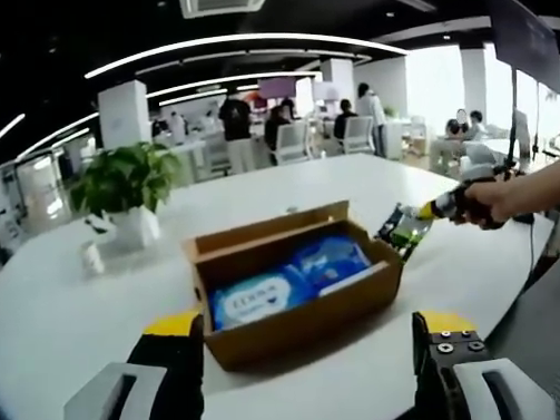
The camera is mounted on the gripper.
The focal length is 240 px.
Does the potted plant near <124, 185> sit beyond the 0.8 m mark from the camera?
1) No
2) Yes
1
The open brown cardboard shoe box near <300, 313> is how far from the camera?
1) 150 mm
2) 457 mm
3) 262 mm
3
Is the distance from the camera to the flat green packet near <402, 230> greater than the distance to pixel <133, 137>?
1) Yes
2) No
2
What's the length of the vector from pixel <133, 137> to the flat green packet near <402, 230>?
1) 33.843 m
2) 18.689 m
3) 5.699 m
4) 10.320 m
3
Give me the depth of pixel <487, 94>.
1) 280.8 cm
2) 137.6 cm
1
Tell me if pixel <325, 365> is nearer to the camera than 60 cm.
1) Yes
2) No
1
